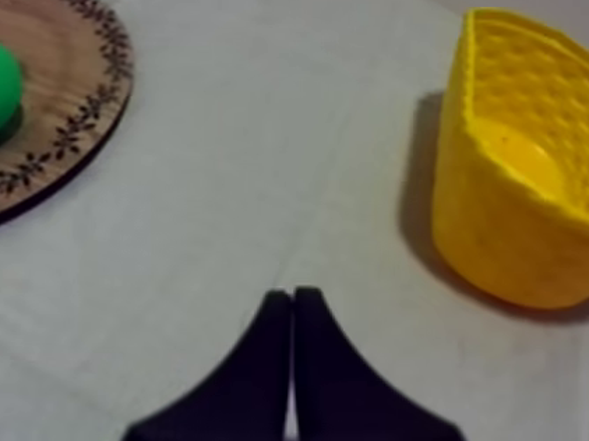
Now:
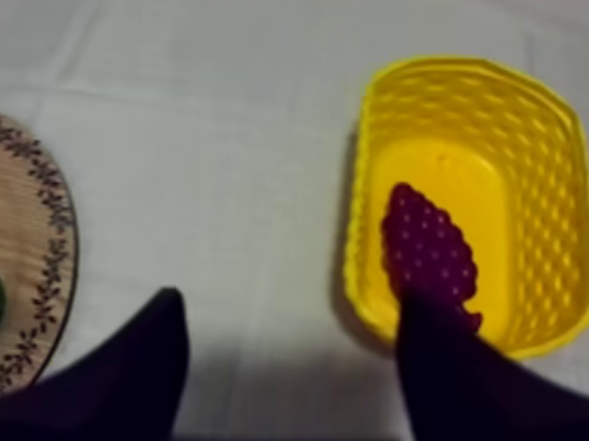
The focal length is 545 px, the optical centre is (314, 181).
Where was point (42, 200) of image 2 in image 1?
[103, 53]
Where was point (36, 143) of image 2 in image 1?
[111, 13]
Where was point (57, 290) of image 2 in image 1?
[92, 126]
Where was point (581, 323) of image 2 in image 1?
out of view
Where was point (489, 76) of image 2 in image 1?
[564, 51]
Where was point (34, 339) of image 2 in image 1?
[42, 163]
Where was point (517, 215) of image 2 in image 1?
[577, 196]
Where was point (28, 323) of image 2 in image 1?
[42, 147]
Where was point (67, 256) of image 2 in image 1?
[115, 100]
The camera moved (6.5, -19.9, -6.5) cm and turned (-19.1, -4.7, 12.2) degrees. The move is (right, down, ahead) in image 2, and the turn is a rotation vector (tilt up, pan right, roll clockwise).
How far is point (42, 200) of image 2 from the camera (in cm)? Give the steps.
Same point in image 1: (103, 53)
Lens distortion: too large to triangulate
Estimated depth: about 41.0 cm
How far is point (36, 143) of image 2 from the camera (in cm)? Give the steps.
Same point in image 1: (111, 13)
Lens distortion: too large to triangulate
Estimated depth: about 42.9 cm
